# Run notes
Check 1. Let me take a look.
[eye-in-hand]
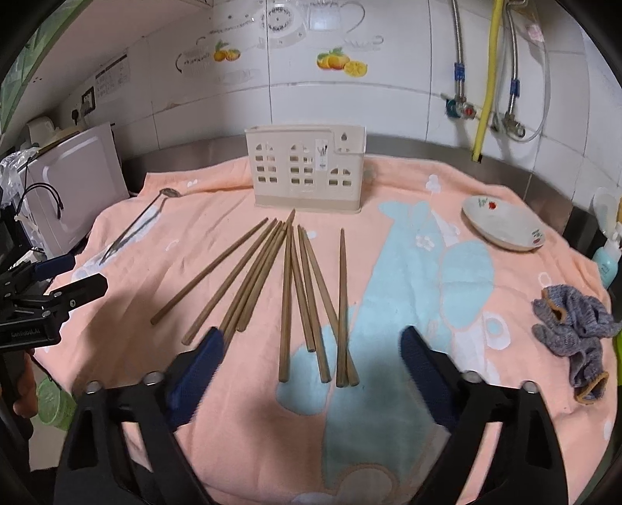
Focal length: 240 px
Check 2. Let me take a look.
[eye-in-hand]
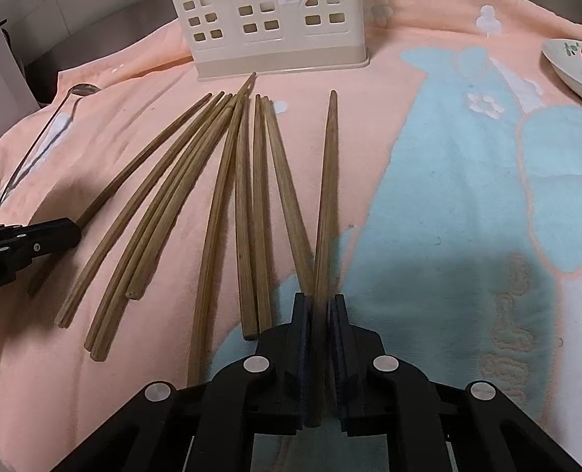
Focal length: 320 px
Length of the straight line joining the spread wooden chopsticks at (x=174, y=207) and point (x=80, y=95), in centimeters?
36 centimeters

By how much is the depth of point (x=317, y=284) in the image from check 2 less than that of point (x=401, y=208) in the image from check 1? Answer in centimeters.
27 centimeters

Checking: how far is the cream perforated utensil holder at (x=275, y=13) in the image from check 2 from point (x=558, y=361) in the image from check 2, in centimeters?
32 centimeters

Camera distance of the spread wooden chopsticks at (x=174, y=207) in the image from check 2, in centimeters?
19 centimeters

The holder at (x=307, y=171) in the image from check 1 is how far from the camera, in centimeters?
36 centimeters

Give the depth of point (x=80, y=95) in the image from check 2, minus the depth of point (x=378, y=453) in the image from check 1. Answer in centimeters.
23 centimeters

